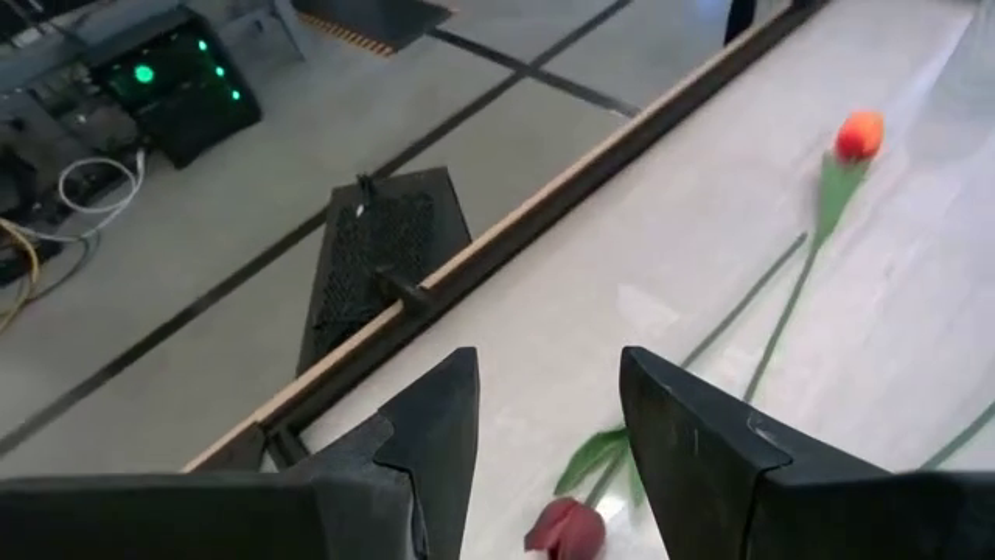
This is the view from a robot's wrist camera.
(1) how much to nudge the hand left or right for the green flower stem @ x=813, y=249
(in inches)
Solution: Right by 9.7 in.
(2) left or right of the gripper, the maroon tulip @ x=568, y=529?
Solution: Right.
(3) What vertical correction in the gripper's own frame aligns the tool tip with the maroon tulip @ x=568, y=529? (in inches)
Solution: Down by 7.0 in.
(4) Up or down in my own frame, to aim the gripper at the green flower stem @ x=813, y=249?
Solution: Down.
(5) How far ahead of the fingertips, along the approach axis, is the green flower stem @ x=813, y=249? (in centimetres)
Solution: 30.3 cm.
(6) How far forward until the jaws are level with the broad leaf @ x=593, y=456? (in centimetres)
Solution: 19.1 cm.
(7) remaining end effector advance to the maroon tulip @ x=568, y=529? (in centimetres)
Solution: 12.8 cm.
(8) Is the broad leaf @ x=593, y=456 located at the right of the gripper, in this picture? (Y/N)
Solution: Y.
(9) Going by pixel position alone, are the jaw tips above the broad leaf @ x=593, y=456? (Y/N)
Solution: Y.
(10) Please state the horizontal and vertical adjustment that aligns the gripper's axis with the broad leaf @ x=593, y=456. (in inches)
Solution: Right by 2.0 in and down by 6.9 in.
